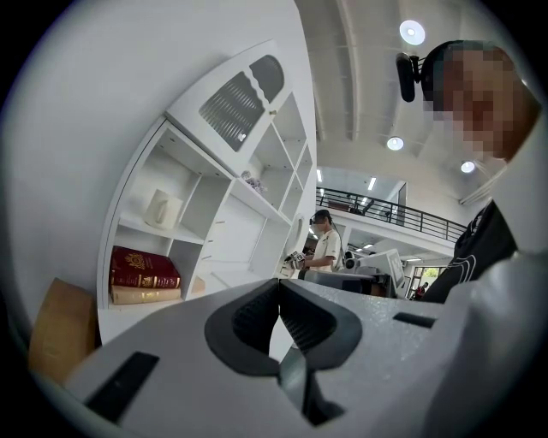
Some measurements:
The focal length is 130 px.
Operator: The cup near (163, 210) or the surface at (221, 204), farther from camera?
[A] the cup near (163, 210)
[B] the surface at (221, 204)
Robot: B
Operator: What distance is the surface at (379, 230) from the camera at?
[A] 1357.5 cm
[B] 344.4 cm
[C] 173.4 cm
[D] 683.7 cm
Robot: B
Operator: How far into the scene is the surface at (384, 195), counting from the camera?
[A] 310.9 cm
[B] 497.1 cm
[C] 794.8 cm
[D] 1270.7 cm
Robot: B
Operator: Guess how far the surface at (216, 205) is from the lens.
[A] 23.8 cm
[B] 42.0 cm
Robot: B
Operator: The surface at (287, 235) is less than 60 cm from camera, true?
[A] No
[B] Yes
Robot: A
